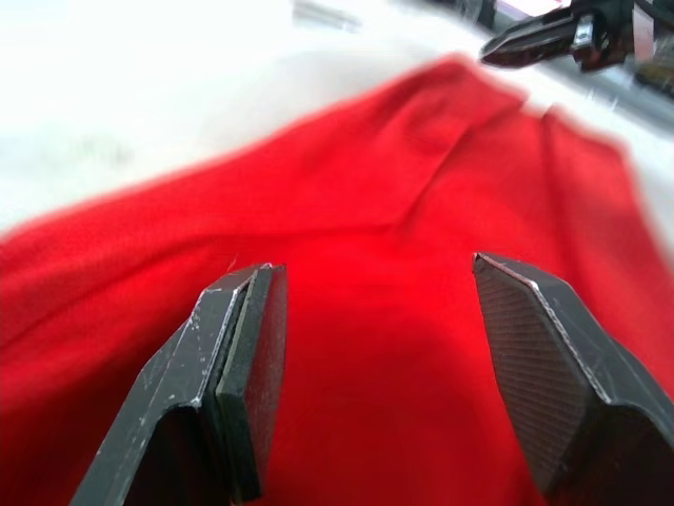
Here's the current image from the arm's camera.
Depth-wise, of the point at column 569, row 20 and the point at column 336, row 221, the nearer is the point at column 336, row 221.
Depth-wise, of the point at column 344, row 79 and the point at column 518, row 224, the nearer is the point at column 518, row 224.
Depth-wise, of the point at column 409, row 229 and the point at column 496, row 176, the nearer is the point at column 409, row 229.
The picture puts the point at column 348, row 190 at a depth of 18 centimeters.
distance from the point at column 569, row 20 to the point at column 336, row 221 is roughly 24 centimeters
